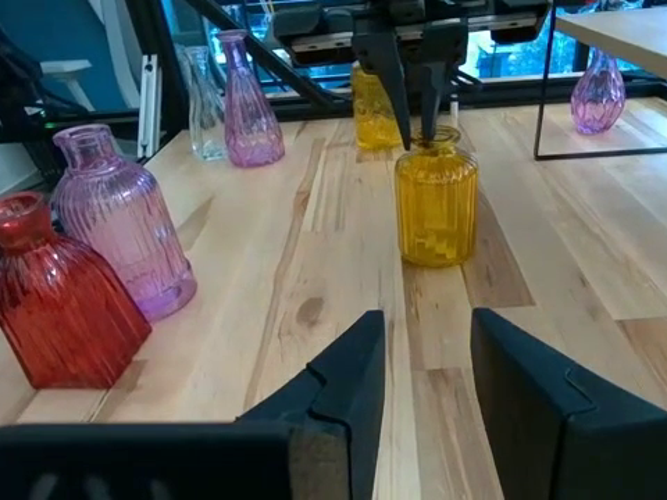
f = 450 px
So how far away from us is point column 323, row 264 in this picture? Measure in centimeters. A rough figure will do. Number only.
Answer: 37
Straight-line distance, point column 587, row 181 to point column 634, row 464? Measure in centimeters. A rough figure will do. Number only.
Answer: 46
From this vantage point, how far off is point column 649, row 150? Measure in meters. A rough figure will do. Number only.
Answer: 0.47
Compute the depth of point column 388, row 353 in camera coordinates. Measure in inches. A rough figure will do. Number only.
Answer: 11
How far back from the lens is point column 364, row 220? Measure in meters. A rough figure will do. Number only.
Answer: 0.42
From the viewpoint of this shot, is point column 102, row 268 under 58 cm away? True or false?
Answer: True.
